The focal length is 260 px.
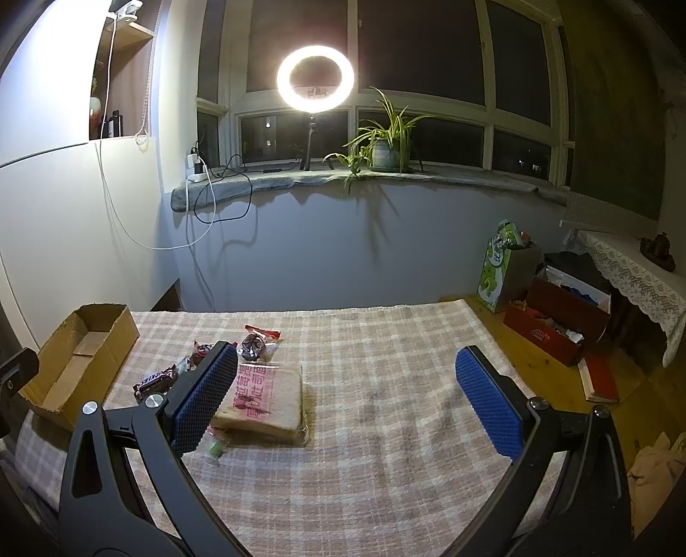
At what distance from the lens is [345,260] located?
2.827ft

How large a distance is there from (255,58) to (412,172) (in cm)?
121.8

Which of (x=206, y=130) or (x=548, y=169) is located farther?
(x=548, y=169)

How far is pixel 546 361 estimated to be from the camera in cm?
59.8

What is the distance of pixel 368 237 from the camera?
2.731ft

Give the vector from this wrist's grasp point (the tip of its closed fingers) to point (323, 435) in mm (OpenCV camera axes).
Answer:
(-24, 143, 119)

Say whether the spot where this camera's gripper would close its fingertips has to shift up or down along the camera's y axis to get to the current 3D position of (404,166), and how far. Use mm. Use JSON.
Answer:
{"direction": "up", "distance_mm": 355}

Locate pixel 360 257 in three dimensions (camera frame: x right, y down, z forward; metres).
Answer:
(0.054, -0.044, 0.862)

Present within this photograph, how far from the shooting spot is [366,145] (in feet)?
2.54

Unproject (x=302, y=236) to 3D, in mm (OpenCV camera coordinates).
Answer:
(-131, -108, 818)

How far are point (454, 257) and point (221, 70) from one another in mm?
1562

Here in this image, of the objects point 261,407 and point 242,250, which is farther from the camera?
point 242,250

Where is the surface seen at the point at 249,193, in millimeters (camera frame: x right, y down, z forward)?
(-288, -236, 744)

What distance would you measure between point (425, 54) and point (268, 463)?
1866 millimetres

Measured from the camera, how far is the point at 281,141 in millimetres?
1374

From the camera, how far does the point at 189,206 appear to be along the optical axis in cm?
73.3

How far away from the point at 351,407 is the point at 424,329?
19.1 centimetres

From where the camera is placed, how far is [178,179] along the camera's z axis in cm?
79.4

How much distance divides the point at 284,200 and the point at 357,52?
3.707 feet

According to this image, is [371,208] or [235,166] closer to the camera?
[371,208]

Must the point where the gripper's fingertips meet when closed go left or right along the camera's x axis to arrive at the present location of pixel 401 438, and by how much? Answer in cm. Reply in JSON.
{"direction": "right", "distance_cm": 6.1}

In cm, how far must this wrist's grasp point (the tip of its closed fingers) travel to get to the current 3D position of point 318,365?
24.4

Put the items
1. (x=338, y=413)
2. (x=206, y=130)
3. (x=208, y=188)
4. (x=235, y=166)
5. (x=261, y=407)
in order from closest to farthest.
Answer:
(x=261, y=407) < (x=338, y=413) < (x=208, y=188) < (x=206, y=130) < (x=235, y=166)

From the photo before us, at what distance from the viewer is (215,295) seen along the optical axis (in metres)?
0.89

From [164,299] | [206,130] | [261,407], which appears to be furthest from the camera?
[206,130]

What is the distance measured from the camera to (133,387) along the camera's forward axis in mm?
263

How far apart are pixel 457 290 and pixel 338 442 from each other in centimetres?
83.0
